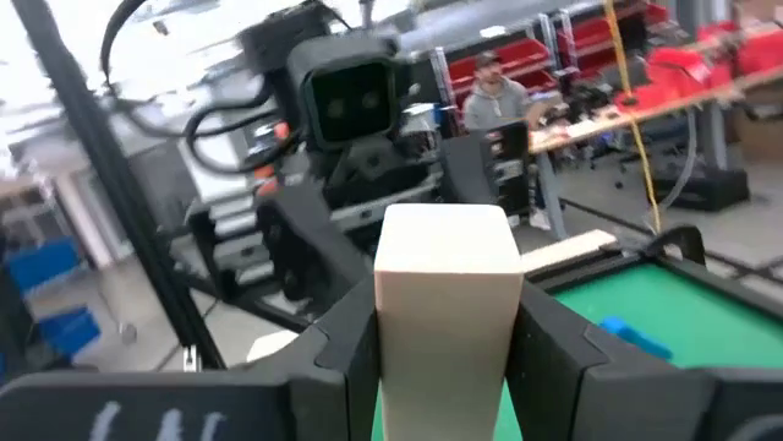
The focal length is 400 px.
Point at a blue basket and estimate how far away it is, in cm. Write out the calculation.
Position in the image: (69, 328)
Opposite edges: (58, 314), (84, 346)
Size in the image = √((84 − 58)² + (346 − 314)²) = 41 px
Physical size ≈ 27.0 cm
Depth = focal length × physical size ÷ size in the image = 400 × 27.0 ÷ 41 = 263.4 cm
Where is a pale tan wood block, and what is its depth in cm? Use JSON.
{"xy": [447, 257], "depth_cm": 8.5}
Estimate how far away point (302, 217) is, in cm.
17.9
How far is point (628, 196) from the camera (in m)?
3.258
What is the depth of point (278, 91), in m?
0.251
